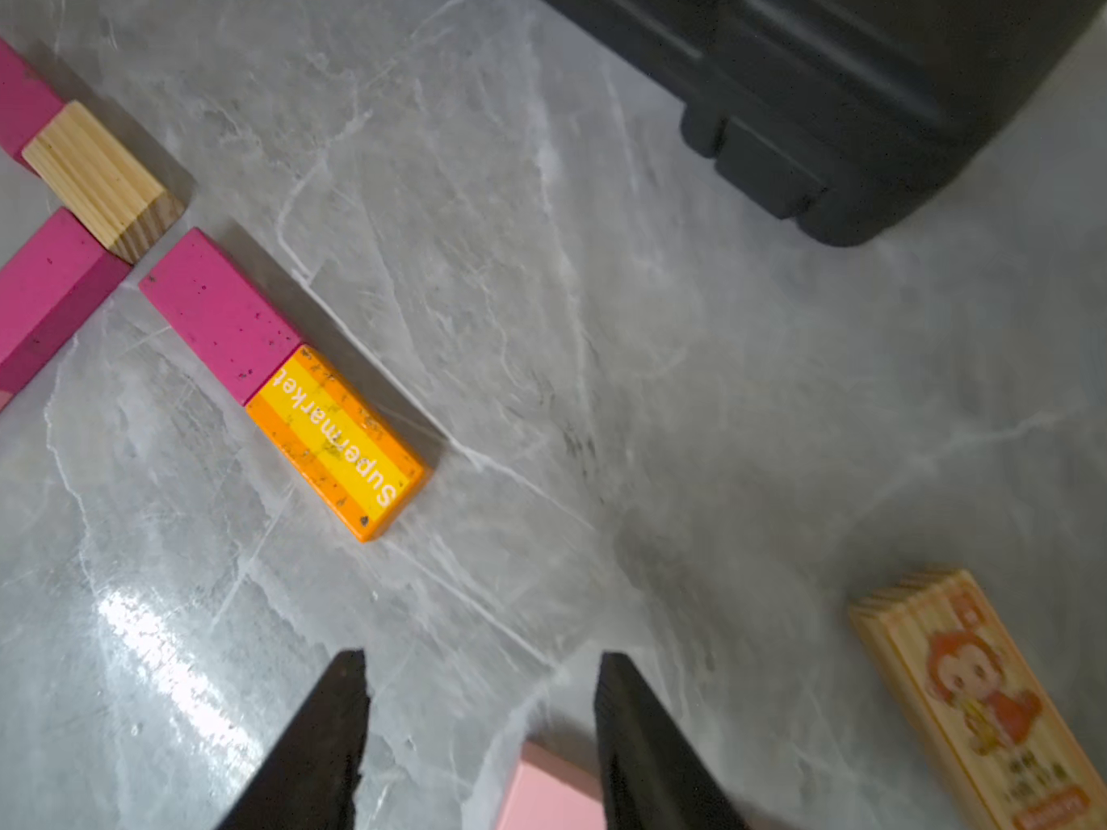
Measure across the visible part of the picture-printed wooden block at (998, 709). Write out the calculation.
Physical size: about 3.1 cm
Endpoints: (932, 752), (1039, 684)
Size in pixels = sqrt((1039 - 932)^2 + (752 - 684)^2) = 127 px
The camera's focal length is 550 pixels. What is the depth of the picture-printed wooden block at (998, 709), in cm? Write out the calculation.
Depth = focal length * physical size / size in pixels = 550 * 3.1 / 127 = 13.4 cm
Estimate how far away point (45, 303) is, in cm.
19.3
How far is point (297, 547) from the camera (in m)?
0.18
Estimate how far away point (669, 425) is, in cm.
17.6
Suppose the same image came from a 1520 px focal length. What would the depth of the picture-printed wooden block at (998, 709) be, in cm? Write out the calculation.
Depth = focal length * physical size / size in pixels = 1520 * 3.1 / 127 = 37.1 cm
